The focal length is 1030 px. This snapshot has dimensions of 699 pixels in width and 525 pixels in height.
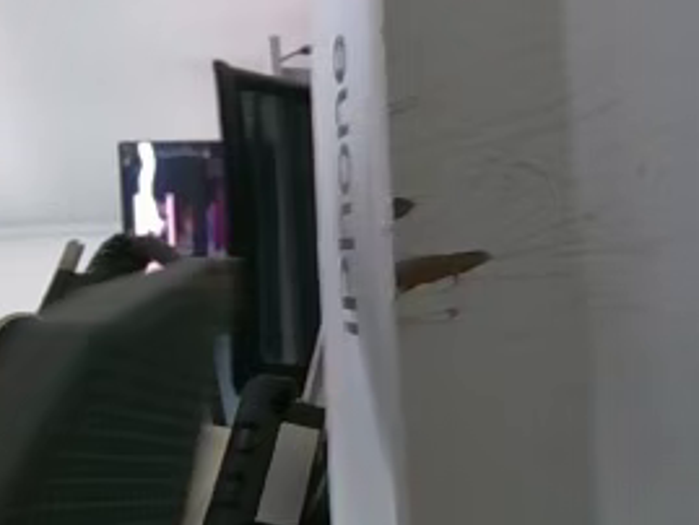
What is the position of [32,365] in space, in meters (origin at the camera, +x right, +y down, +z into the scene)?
(-0.022, 0.007, 0.075)

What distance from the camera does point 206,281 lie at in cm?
10.7

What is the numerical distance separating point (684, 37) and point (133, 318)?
0.07 metres

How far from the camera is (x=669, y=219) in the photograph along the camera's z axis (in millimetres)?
112

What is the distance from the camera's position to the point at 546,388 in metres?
0.11

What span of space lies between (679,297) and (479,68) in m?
0.03

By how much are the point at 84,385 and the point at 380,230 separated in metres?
0.03

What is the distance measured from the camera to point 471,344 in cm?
10.5

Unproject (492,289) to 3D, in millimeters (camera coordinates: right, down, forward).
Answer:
(15, 3, 105)

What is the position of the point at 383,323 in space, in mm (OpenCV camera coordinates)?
(3, 6, 98)

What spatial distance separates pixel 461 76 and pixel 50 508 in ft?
0.19

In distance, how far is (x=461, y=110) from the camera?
105mm

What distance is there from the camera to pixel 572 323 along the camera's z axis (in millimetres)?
107

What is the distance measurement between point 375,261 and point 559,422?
2.7 centimetres

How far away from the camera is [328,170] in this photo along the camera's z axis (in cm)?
10.6

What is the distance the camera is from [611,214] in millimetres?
109

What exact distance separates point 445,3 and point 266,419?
11.8 cm

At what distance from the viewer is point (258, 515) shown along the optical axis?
0.19m
